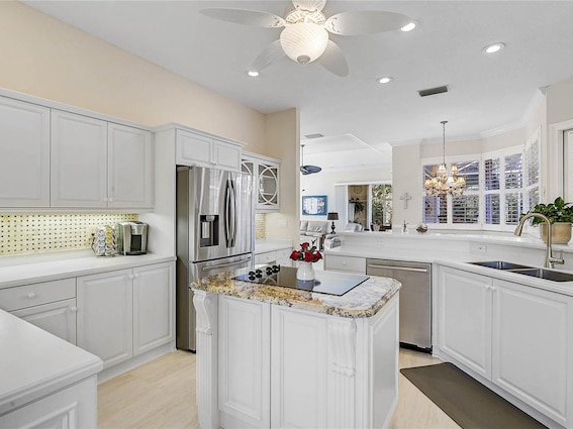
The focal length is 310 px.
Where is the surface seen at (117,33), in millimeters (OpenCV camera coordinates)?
(-1471, -1580, 2769)

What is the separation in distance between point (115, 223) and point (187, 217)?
734mm

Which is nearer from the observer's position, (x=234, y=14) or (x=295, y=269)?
(x=234, y=14)

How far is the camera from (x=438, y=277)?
9.25 feet

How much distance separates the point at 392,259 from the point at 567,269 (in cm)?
131

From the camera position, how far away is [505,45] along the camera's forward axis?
2.81 meters

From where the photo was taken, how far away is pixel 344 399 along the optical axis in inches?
57.3

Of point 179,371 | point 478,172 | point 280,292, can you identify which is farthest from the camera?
point 478,172

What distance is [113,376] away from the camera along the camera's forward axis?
8.51 feet

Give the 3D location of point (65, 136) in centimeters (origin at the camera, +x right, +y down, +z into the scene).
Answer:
(-172, -61, 248)

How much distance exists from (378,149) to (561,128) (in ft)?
14.4

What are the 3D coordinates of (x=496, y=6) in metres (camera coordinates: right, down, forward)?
(1.56, -1.54, 2.28)

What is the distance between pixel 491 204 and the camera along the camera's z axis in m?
6.06

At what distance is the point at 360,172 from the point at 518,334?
890cm

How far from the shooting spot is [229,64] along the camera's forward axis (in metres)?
3.28

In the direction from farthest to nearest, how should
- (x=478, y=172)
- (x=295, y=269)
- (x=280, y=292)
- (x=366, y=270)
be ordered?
(x=478, y=172) > (x=366, y=270) > (x=295, y=269) > (x=280, y=292)

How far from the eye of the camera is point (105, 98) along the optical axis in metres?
2.94

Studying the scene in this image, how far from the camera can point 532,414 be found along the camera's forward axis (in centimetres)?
203

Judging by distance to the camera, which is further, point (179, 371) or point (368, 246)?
point (368, 246)

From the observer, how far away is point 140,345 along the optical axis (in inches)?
109

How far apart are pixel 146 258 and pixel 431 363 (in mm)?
2726

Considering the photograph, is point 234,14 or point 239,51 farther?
point 239,51

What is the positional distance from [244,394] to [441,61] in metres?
3.41
